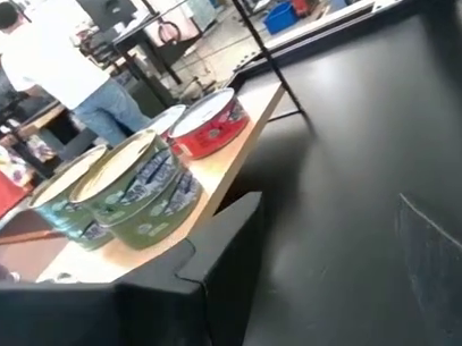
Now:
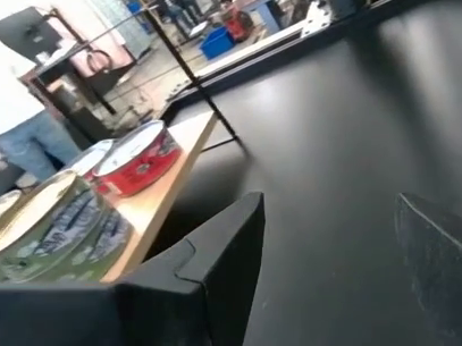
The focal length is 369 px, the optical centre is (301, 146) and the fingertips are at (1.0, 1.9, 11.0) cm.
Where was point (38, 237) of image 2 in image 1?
[122, 188]
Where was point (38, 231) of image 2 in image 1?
[122, 183]
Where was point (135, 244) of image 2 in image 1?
[205, 202]
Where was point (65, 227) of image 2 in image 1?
[145, 180]
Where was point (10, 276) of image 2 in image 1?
[98, 219]
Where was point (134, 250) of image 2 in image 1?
[204, 207]
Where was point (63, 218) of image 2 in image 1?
[144, 172]
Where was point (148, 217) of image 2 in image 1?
[217, 178]
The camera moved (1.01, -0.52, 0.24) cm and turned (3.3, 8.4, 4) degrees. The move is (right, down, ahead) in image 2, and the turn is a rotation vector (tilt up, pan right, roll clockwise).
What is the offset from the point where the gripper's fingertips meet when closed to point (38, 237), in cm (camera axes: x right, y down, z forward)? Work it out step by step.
In image 1: (122, 188)
Lens distortion: small, but the point shifts too little to triangulate reliably
Depth ≈ 25.0 cm
Right of the camera ≈ -18.1 cm
Down from the camera ≈ 6.3 cm
Offset = (right, down, depth) - fingertips = (-18.1, 6.3, 25.0) - (1.0, 1.9, 11.0) = (-19.1, 4.4, 14.0) cm
Between the fingers? no
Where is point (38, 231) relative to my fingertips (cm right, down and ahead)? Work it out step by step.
In image 1: (122, 183)
Lens distortion: small, but the point shifts too little to triangulate reliably
Depth ≈ 25.0 cm
Right of the camera ≈ -18.1 cm
Down from the camera ≈ 5.9 cm
Offset = (right, down, depth) - fingertips = (-18.1, 5.9, 25.0) - (1.0, 1.9, 11.0) = (-19.1, 4.0, 14.0) cm
Between the fingers? no
